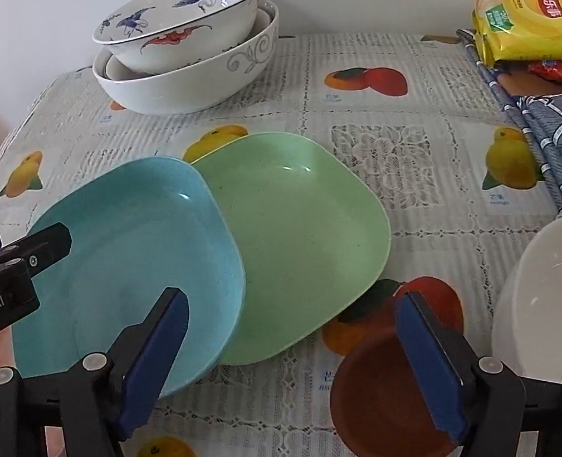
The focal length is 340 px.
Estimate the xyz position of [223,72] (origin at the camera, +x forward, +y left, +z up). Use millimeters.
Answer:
(255, 48, 125)

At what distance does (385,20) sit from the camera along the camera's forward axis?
1.209ft

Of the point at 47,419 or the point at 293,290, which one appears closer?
the point at 47,419

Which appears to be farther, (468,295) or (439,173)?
(439,173)

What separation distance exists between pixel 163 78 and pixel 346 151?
15.7 cm

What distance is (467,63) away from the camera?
1.049ft

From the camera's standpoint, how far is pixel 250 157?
0.797 ft

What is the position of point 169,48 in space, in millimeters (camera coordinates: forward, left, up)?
(241, 92, 144)

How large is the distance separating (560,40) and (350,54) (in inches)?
9.52

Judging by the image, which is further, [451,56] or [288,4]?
[288,4]

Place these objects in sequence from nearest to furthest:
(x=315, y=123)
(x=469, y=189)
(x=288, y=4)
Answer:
(x=469, y=189) → (x=315, y=123) → (x=288, y=4)

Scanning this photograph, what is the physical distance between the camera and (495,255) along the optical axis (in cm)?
19.5

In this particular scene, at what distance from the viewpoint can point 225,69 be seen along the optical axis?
9.96 inches

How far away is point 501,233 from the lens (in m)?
0.203

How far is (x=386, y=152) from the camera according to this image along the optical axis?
10.02 inches

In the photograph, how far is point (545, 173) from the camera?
21.4 centimetres

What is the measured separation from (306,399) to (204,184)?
127 mm

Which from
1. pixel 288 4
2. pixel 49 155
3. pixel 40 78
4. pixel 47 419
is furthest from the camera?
pixel 40 78

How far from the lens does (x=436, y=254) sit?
20.3 centimetres

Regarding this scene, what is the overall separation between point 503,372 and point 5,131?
819mm

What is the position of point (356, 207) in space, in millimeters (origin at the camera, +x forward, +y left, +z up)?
(212, -47, 13)

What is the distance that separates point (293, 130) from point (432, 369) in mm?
231

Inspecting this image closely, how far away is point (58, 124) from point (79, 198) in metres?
0.246
